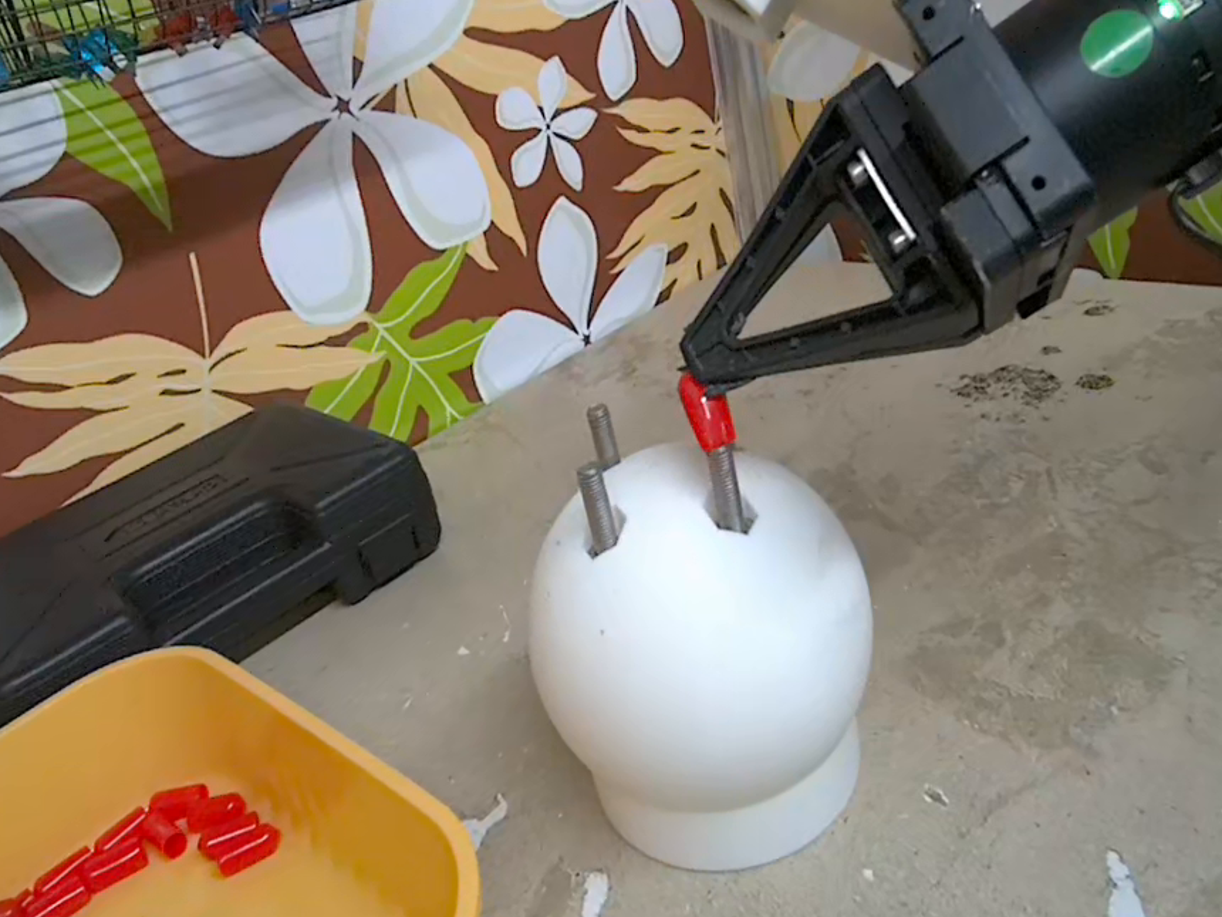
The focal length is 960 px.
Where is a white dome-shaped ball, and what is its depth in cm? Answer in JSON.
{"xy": [696, 634], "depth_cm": 27.9}
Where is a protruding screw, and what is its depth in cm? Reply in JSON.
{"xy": [601, 528], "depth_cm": 29.2}
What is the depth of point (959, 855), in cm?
30.3
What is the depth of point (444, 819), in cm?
27.7
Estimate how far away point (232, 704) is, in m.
0.375
